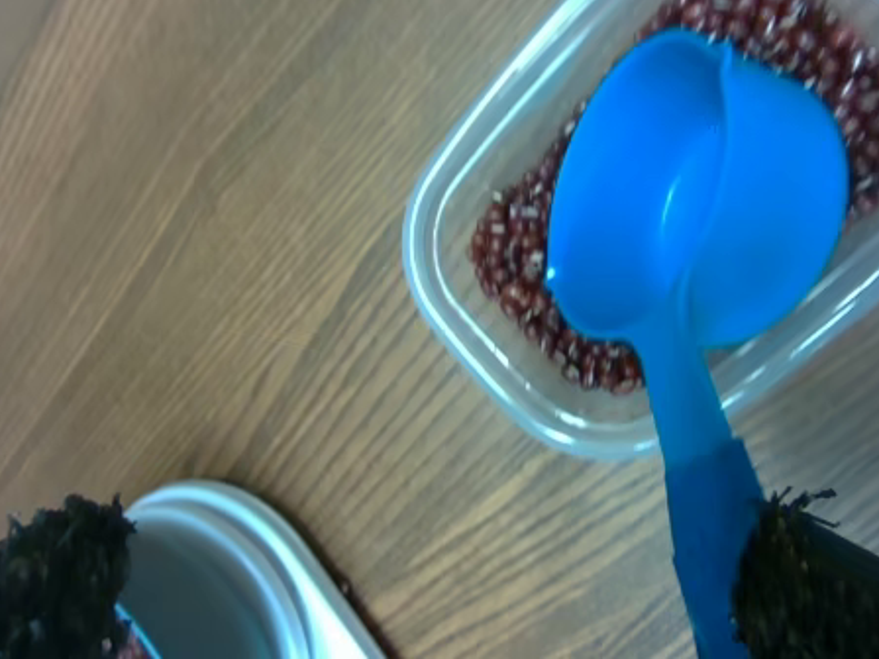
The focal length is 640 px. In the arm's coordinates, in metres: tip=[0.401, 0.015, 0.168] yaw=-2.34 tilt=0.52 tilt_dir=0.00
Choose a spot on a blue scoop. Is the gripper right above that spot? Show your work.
Blue scoop: at (648, 177)
Going straight down, the gripper lands at: (586, 380)
Gap right in the picture ≈ 0.019 m
Gap up in the picture ≈ 0.066 m
Picture right, in the arm's axes = (cos(yaw), sin(yaw)) = (cos(-2.34), sin(-2.34)) = (-0.696, -0.718)
Picture up, in the arm's axes = (-sin(yaw), cos(yaw)) = (0.718, -0.696)
Move = gap right · picture right + gap up · picture up = 0.019 · (-0.696, -0.718) + 0.066 · (0.718, -0.696) = (0.034, -0.060) m
Goal = tip + move = (0.401, 0.015) + (0.034, -0.060) = (0.435, -0.045) m
Length of the move = √(0.034² + (-0.060)²) = 0.069 m
Lined up (within 0.02 m)? 0.069 ≥ 0.02, so no
